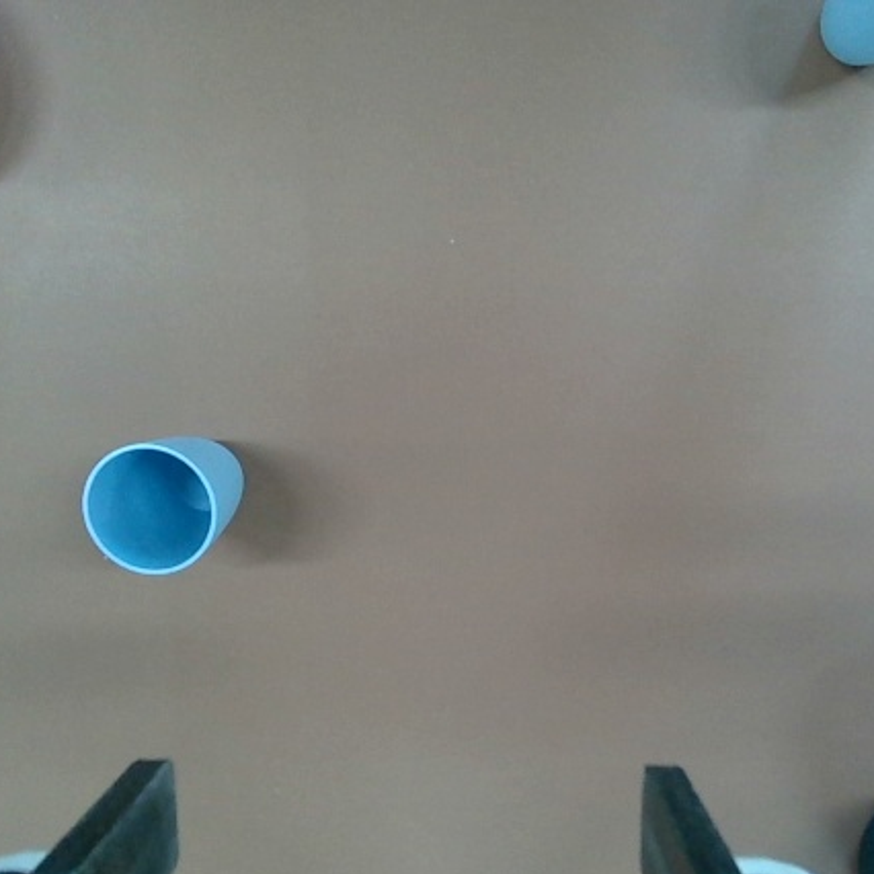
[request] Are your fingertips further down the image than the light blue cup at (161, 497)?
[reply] yes
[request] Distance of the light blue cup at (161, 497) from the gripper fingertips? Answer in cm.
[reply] 42.6
